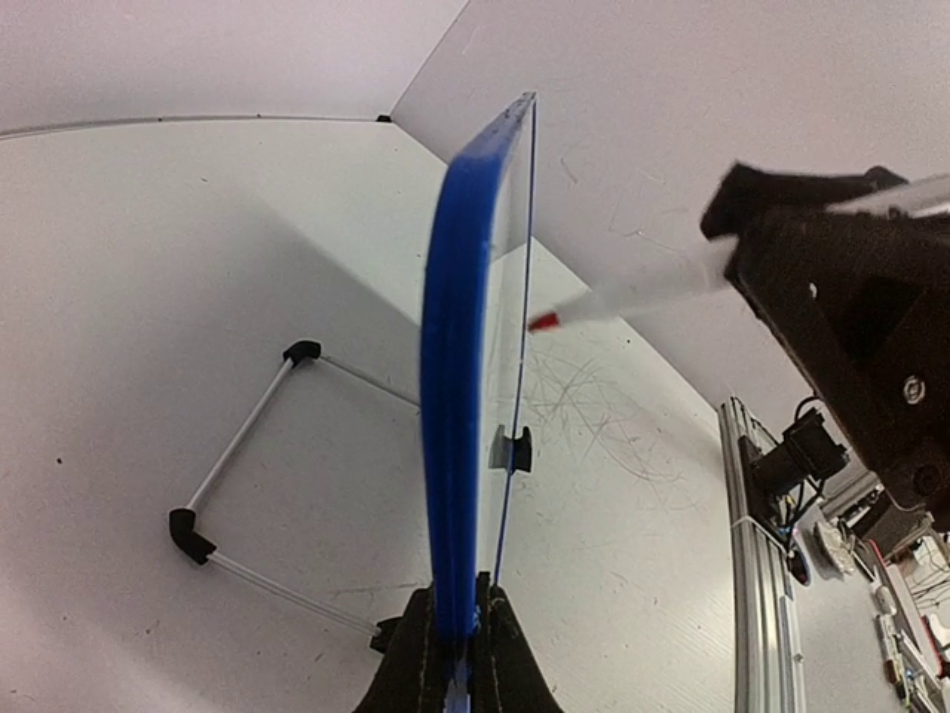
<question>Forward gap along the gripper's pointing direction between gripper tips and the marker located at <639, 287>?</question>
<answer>Approximately 2.5 cm</answer>
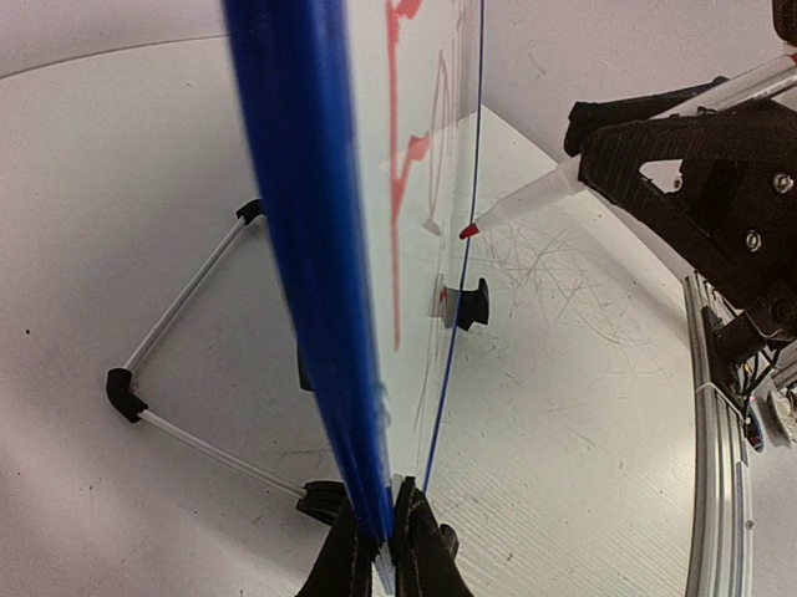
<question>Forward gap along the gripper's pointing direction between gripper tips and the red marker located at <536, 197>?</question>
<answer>Approximately 6.0 cm</answer>
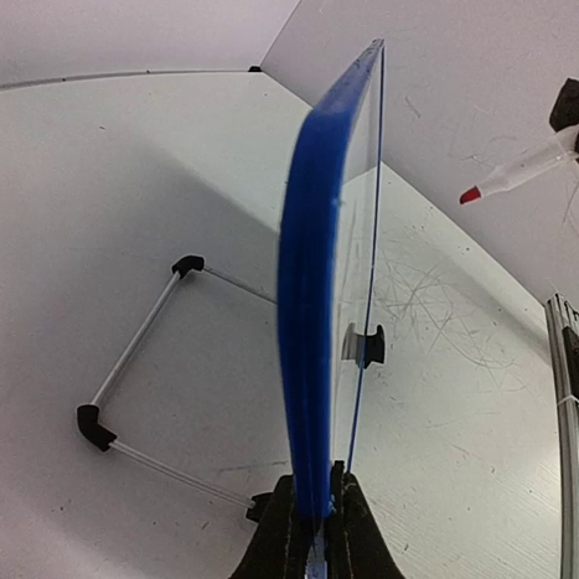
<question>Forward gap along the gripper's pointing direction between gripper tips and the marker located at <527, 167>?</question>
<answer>Approximately 5.5 cm</answer>
